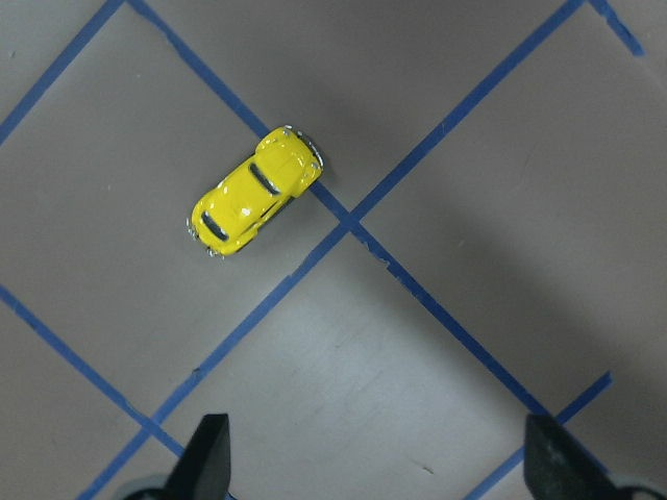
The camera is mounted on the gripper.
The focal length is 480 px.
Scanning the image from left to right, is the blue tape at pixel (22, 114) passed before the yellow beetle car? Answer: yes
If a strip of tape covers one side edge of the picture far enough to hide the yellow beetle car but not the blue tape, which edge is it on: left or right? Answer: right
